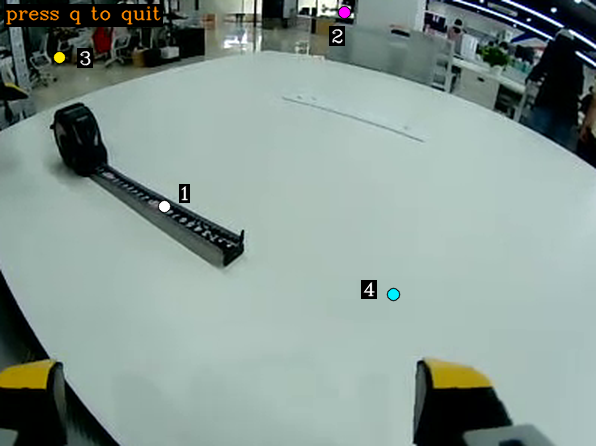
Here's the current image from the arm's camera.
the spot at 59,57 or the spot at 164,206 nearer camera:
The spot at 164,206
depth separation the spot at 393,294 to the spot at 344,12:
4.495m
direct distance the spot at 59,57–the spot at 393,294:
6.394m
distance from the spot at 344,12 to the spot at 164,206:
5.890m
